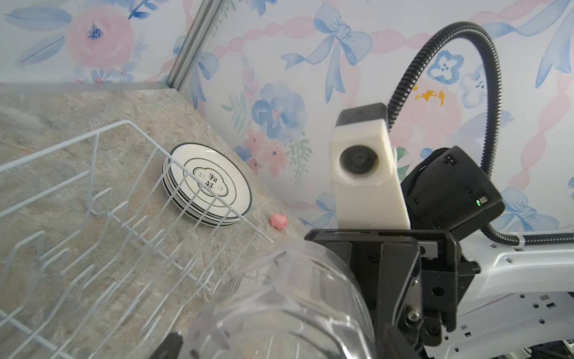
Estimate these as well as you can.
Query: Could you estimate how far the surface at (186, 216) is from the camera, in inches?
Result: 17.8
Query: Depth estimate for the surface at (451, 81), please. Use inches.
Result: 22.5
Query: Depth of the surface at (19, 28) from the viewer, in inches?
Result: 14.6
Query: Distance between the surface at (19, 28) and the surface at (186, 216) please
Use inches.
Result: 13.7
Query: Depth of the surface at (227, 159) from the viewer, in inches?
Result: 22.8
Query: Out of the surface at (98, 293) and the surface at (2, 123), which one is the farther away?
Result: surface at (2, 123)
